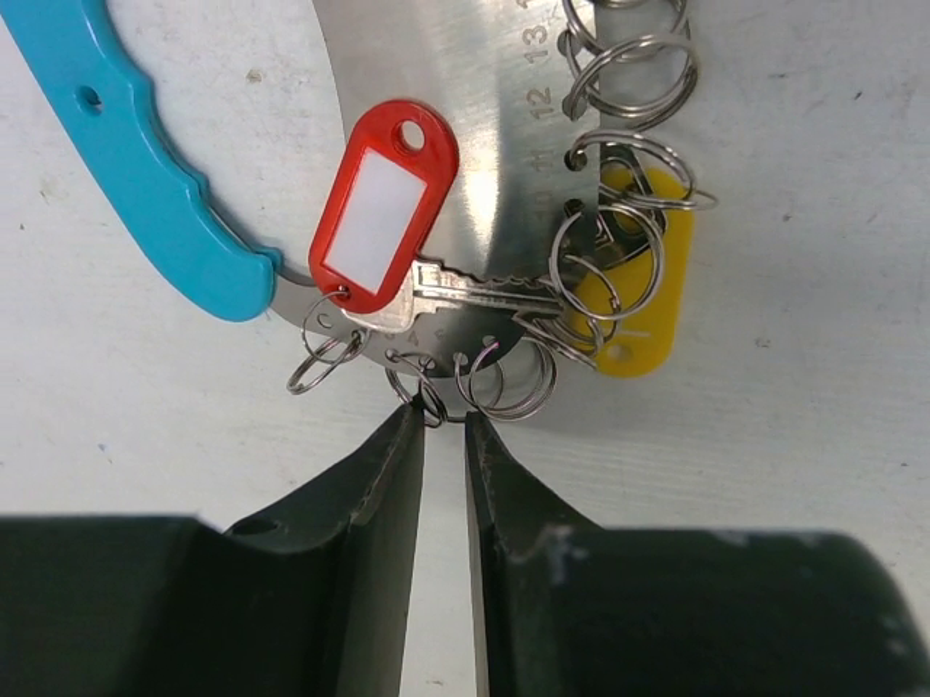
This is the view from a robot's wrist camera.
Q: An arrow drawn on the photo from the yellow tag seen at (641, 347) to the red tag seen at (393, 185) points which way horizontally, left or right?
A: left
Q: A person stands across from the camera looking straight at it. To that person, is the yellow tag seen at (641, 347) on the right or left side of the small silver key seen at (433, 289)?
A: left
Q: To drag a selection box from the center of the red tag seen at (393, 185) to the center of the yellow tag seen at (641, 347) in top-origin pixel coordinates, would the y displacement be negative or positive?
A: positive
